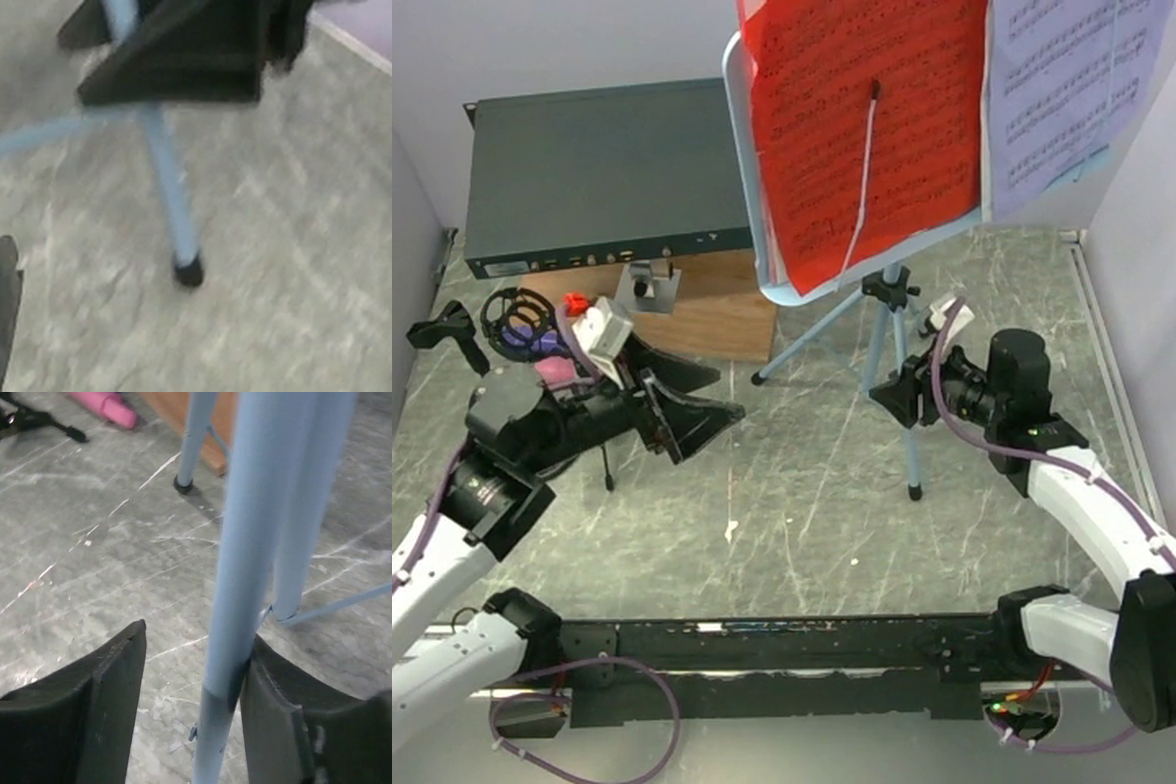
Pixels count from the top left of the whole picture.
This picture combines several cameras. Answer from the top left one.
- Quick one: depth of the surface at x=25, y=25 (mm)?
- around 648 mm
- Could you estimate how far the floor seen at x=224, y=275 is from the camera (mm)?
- around 569 mm
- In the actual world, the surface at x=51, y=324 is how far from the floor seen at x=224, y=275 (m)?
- around 0.120 m
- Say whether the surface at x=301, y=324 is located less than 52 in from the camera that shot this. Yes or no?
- yes
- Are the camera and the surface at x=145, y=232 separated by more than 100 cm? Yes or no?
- no
